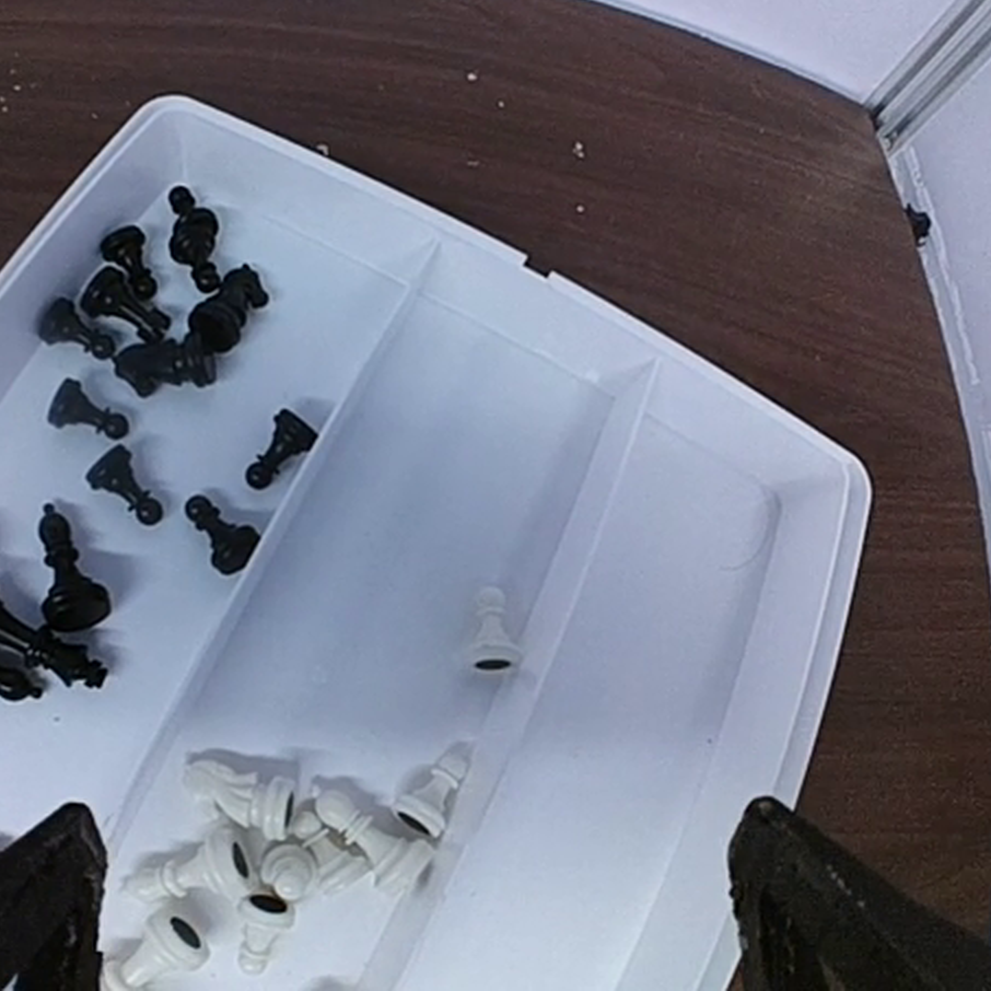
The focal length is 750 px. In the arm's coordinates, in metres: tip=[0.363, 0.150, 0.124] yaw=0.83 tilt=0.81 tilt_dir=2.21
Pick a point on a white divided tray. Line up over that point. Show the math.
White divided tray: pixel (521, 442)
Spot straight below the gripper: (348, 800)
Gap right in the picture ≈ 0.056 m
Gap up in the picture ≈ 0.111 m
Picture right, in the arm's axes = (cos(yaw), sin(yaw)) = (cos(0.83), sin(0.83)) = (0.675, 0.738)
Picture up, in the arm's axes = (-sin(yaw), cos(yaw)) = (-0.738, 0.675)
Move = gap right × picture right + gap up × picture up = 0.056 × (0.675, 0.738) + 0.111 × (-0.738, 0.675) = (-0.044, 0.116) m
Goal = tip + move = (0.363, 0.150) + (-0.044, 0.116) = (0.319, 0.266) m
Distance to move = √((-0.044)² + 0.116²) = 0.124 m
Lined up before the move (within 0.02 m)? 0.124 ≥ 0.02, so no
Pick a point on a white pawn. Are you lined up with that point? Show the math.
White pawn: pixel (401, 860)
Spot straight below the gripper: (348, 800)
Gap right in the picture ≈ 0.013 m
Gap up in the picture ≈ -0.015 m
Picture right, in the arm's axes = (cos(yaw), sin(yaw)) = (cos(0.83), sin(0.83)) = (0.675, 0.738)
Picture up, in the arm's axes = (-sin(yaw), cos(yaw)) = (-0.738, 0.675)
Move = gap right × picture right + gap up × picture up = 0.013 × (0.675, 0.738) + (-0.015) × (-0.738, 0.675) = (0.020, -0.001) m
Goal = tip + move = (0.363, 0.150) + (0.020, -0.001) = (0.383, 0.149) m
Distance to move = √(0.020² + (-0.001)²) = 0.02002 m
Lined up (within 0.02 m)? 0.02002 ≥ 0.02, so no
